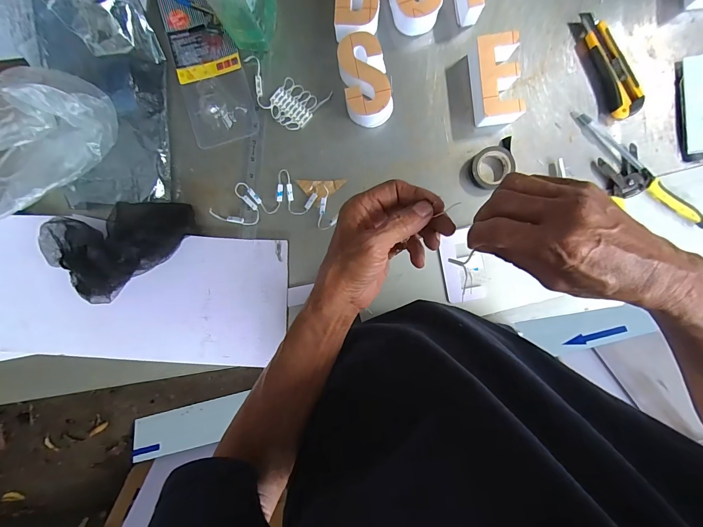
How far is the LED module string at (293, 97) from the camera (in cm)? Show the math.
Edge pixels: (243, 60), (329, 100)
Physical span: about 14.3 cm
Apparent span = sqrt((329 - 243)^2 + (100 - 60)^2) = 95 px
Focal length: about 340 px
Depth = focal length * physical span / apparent span = 340 * 14.3 / 95 = 51.2 cm
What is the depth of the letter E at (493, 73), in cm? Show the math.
Edge pixels: (492, 33), (501, 124)
Physical span: about 13.0 cm
Apparent span = sqrt((501 - 492)^2 + (124 - 33)^2) = 91 px
Depth = focal length * physical span / apparent span = 340 * 13.0 / 91 = 48.6 cm
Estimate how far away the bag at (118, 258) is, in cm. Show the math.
Edge pixels: (41, 252), (195, 214)
Physical span: about 23.5 cm
Apparent span = sqrt((195 - 41)^2 + (252 - 214)^2) = 159 px
Depth = focal length * physical span / apparent span = 340 * 23.5 / 159 = 50.3 cm
